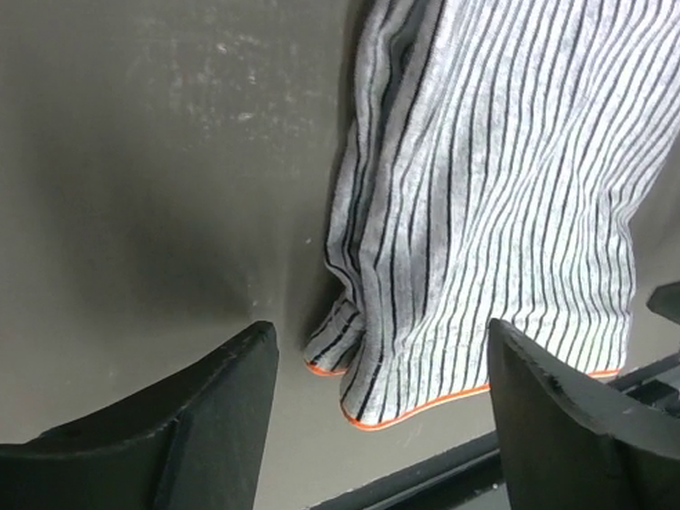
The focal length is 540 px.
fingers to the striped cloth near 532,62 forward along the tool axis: 2.7 inches.
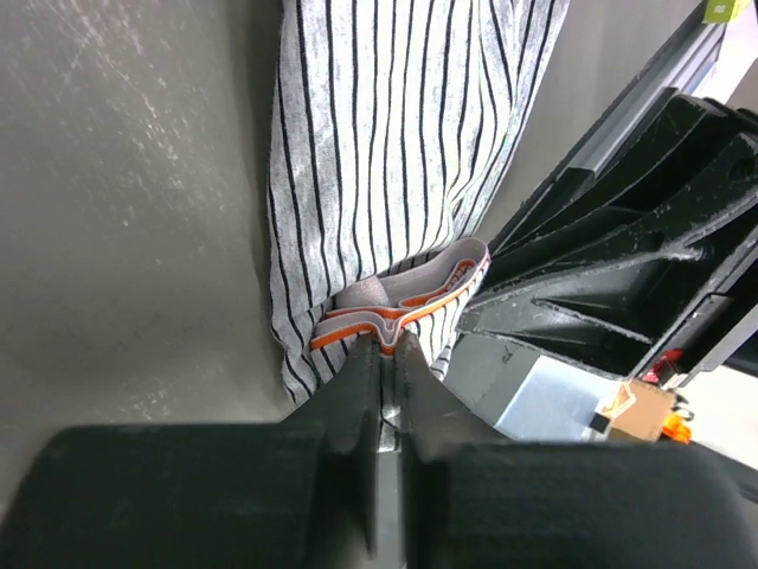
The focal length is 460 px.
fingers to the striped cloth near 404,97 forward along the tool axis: 1.6 inches.
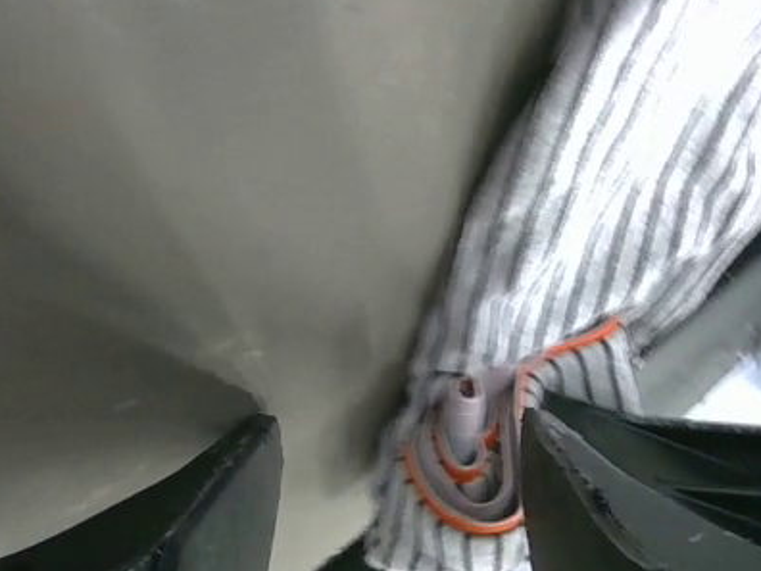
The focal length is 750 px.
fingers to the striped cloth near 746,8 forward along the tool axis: 1.9 inches.
